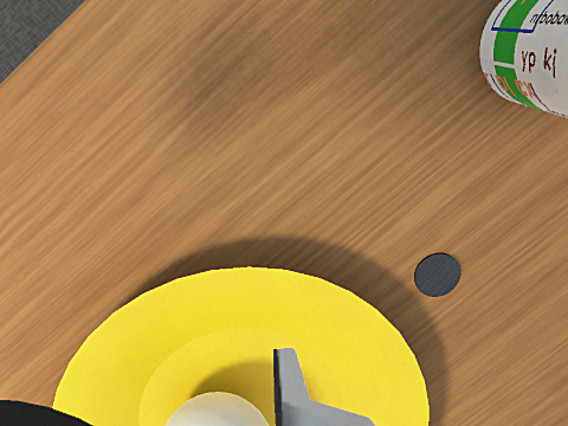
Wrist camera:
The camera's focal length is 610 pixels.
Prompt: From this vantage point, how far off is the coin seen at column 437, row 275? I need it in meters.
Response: About 0.311 meters

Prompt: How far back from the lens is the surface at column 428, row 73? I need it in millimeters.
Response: About 279 millimeters

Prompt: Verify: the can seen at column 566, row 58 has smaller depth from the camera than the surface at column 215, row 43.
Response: Yep

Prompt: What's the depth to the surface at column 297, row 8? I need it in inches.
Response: About 10.3 inches

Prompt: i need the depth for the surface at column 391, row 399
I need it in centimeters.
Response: About 31.6 centimeters

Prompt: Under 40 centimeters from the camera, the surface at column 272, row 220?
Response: Yep

